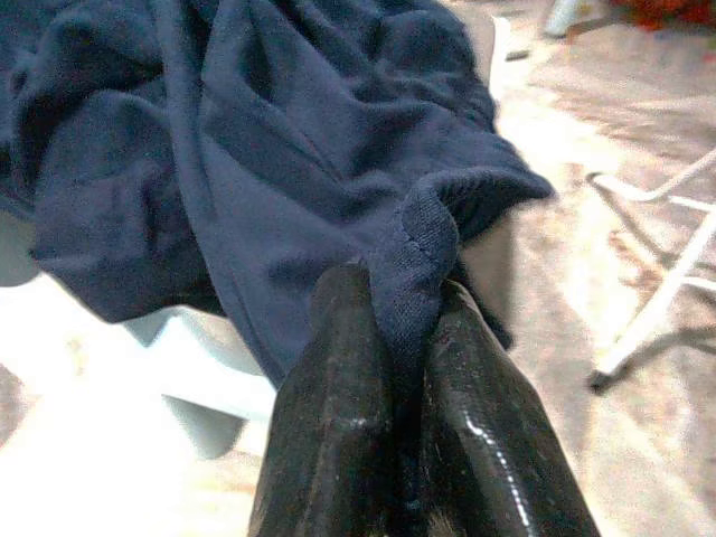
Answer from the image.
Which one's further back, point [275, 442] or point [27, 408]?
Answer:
point [27, 408]
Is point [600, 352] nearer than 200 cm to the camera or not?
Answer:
yep
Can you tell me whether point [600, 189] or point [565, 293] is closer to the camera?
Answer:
point [565, 293]
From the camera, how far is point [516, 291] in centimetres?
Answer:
95 cm
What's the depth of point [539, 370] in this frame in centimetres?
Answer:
85 cm
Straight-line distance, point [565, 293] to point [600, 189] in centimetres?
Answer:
36 cm
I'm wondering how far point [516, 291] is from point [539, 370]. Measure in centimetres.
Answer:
18 cm
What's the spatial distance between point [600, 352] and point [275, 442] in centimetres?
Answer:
96 cm
